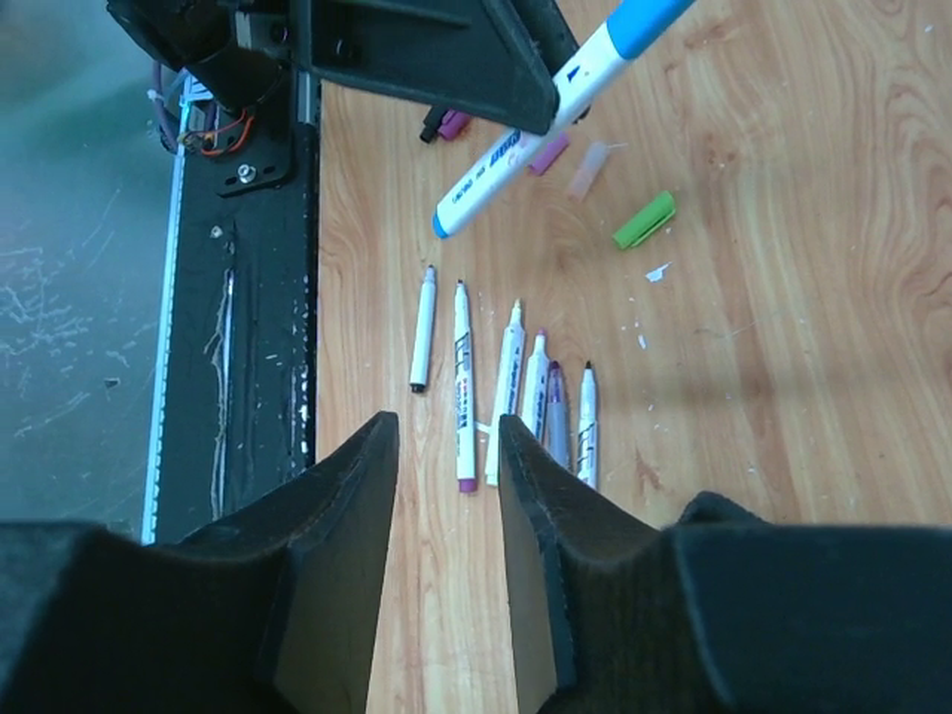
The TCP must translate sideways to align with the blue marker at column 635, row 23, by 4.6cm to the right.
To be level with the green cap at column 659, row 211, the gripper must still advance 20.0cm.
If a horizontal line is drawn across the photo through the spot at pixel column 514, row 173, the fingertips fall below it.
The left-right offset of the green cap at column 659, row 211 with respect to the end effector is 11.6cm to the right.
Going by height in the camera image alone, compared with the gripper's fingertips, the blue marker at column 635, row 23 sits higher.
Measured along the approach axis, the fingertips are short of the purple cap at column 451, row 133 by 29.6cm.
